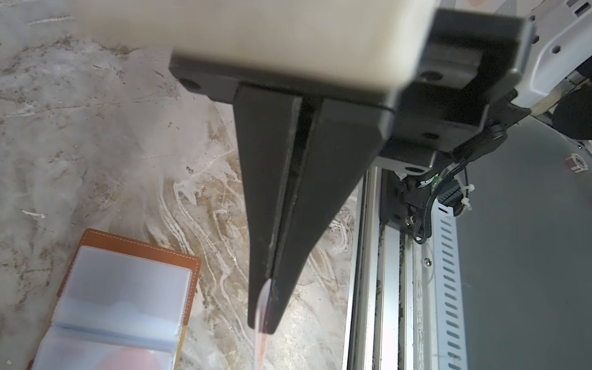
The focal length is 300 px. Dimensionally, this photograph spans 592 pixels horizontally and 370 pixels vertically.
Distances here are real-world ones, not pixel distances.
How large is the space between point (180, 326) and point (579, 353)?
0.514m

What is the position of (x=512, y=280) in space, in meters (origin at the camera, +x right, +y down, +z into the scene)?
(0.288, 0.123, 0.451)

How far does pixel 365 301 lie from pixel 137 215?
251 millimetres

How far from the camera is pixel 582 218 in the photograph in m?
0.602

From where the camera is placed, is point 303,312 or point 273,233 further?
point 303,312

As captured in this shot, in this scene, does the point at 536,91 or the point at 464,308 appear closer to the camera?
the point at 536,91

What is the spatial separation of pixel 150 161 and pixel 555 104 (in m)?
0.794

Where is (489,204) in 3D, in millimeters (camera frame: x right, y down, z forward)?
(286, 32, 511)

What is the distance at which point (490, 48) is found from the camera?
0.092 meters

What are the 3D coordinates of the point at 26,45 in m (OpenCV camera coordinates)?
(-0.288, -0.140, 0.306)

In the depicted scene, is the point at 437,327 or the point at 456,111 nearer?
the point at 456,111

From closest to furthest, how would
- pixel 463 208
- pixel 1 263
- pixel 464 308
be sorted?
pixel 1 263
pixel 464 308
pixel 463 208

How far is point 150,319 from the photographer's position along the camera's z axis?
8.88 inches

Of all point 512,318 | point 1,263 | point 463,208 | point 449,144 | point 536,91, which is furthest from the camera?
point 463,208

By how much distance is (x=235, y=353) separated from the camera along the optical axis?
251 mm

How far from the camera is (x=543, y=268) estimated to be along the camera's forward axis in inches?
19.38

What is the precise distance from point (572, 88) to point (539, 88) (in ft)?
1.541

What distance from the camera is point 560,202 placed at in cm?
60.0

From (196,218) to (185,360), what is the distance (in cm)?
12.2

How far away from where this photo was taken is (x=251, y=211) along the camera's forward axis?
10.1 cm

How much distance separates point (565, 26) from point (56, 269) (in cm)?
46.0

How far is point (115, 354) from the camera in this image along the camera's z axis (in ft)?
0.663

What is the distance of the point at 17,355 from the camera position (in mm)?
184
